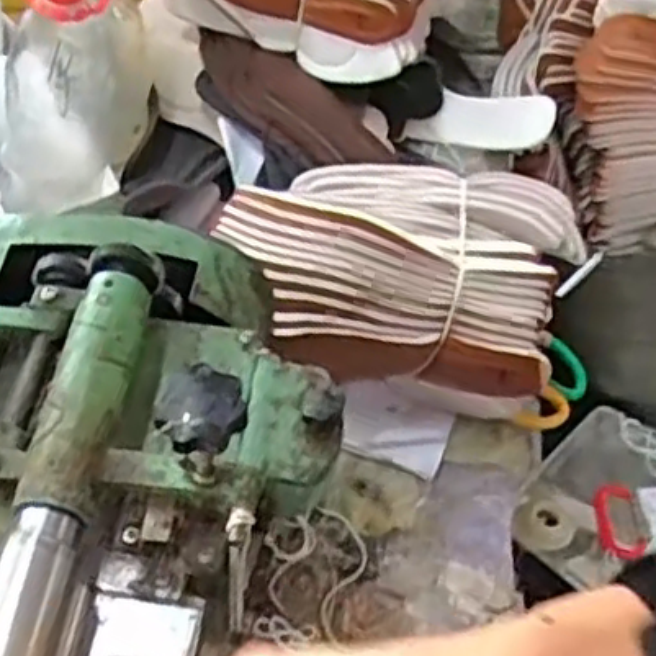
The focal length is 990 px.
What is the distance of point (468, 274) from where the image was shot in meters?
0.700

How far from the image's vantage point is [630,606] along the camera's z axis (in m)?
0.340

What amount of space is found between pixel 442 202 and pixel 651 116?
25.2cm

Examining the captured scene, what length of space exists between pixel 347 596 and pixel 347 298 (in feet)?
0.675

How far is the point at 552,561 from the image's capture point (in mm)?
1122

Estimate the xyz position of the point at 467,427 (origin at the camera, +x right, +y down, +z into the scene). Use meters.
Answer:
(0.108, 0.077, 0.787)

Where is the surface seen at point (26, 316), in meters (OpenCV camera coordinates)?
(-0.158, -0.006, 0.517)

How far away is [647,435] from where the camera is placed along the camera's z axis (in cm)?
121.5

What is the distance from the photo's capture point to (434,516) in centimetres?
74.0

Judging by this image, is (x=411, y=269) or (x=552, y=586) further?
(x=552, y=586)

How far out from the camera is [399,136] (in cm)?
99.6

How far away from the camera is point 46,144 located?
0.784 metres

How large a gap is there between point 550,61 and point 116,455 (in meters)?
0.658

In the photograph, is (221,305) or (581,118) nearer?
(221,305)

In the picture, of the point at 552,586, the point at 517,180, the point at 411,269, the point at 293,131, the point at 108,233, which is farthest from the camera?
the point at 552,586

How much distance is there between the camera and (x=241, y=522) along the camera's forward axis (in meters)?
0.446

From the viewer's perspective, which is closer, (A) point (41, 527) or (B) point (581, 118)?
(A) point (41, 527)

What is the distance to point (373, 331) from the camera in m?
0.682

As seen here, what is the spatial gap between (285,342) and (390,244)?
98mm

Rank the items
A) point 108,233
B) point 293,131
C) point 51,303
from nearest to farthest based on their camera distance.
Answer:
1. point 51,303
2. point 108,233
3. point 293,131

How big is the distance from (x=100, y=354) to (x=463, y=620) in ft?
1.194

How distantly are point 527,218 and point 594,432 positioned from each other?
1.633 feet

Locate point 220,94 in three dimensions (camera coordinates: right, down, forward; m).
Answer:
(-0.102, -0.220, 0.923)
